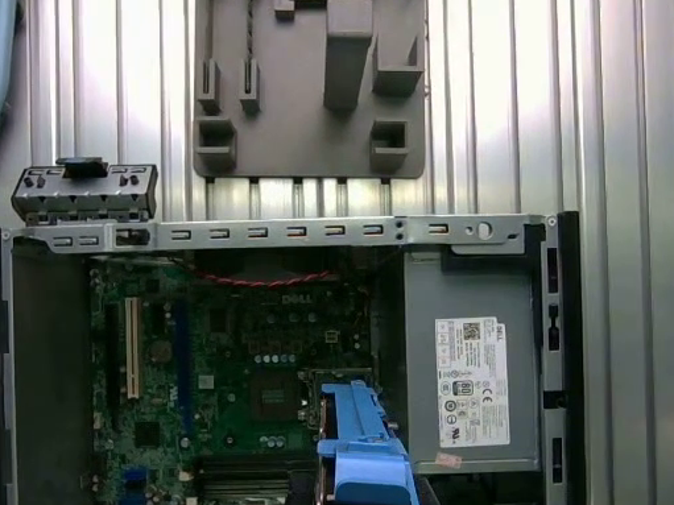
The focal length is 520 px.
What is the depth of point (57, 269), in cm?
38.2
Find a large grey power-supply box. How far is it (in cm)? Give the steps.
Location: (474, 368)
Opposite edges: (468, 471), (473, 274)
Size in the image = √((473 - 468)² + (471 - 274)²) = 197 px
Real size ≈ 11.9 cm
Depth = focal length · real size / size in the image = 520 · 11.9 / 197 = 31.4 cm
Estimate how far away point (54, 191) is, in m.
0.337
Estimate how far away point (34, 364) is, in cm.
33.5
